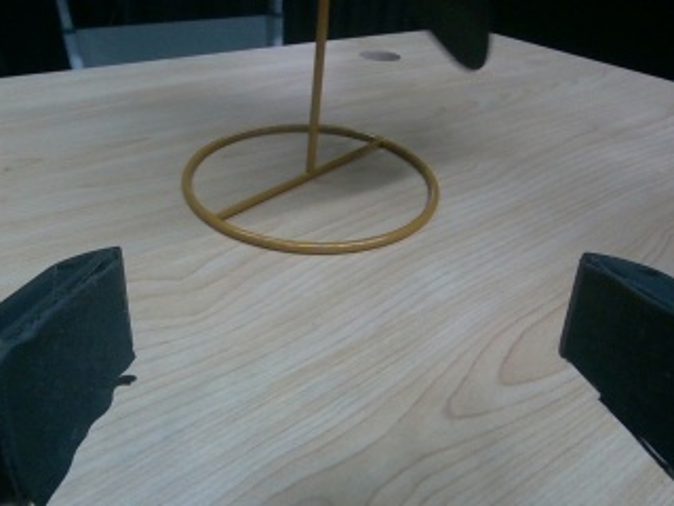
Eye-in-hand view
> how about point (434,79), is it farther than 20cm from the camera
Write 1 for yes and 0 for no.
1
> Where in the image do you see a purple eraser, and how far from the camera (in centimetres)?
I can't answer that: there isn't a purple eraser in the photo.
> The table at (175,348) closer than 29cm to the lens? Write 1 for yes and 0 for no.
1
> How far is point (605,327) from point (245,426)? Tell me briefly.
Measured point to point, point (605,327) and point (245,426) are 11.4cm apart.
